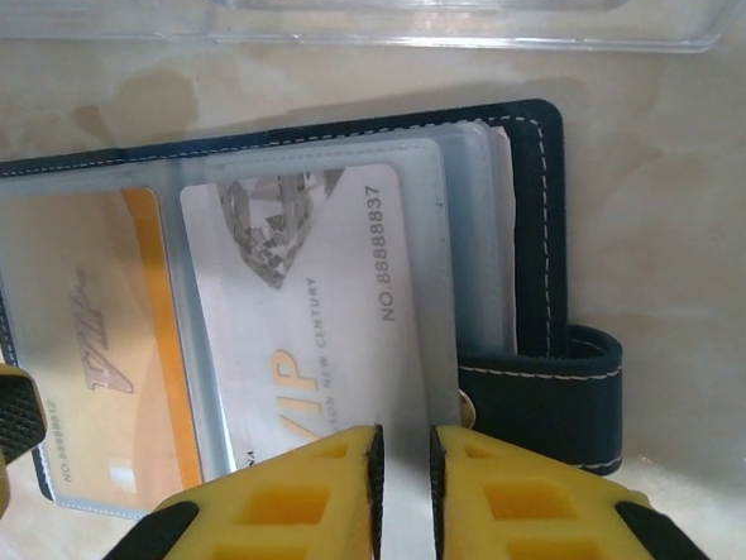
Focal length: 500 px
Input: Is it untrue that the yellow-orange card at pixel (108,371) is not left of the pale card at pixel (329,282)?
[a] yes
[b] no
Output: a
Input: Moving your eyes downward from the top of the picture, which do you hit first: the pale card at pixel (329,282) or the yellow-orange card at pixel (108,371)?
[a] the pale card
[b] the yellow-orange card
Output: a
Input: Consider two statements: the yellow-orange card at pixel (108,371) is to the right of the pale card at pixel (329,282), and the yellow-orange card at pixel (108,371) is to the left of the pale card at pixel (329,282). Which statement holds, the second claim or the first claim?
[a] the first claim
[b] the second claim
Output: b
